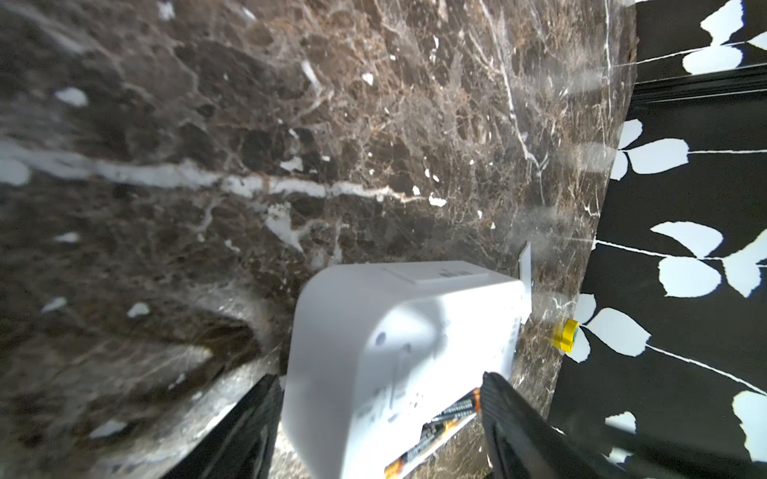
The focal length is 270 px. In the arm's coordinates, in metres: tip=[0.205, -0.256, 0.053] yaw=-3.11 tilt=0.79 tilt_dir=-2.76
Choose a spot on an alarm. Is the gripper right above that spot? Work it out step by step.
Alarm: at (394, 332)
Where the gripper would land: (376, 384)
Error right in the picture ≈ 0.001 m
Error up in the picture ≈ 0.022 m
Picture right, in the arm's axes = (cos(yaw), sin(yaw)) = (cos(-3.11), sin(-3.11)) = (-1.000, -0.032)
Picture up, in the arm's axes = (-sin(yaw), cos(yaw)) = (0.032, -1.000)
Move = error right × picture right + error up × picture up = 0.001 × (-1.000, -0.032) + 0.022 × (0.032, -1.000) = (0.000, -0.022) m
Target = tip + move = (0.205, -0.256) + (0.000, -0.022) = (0.205, -0.278) m
Length of the move = √(0.000² + (-0.022)²) = 0.022 m
Lined up (within 0.02 m)? 0.022 ≥ 0.02, so no
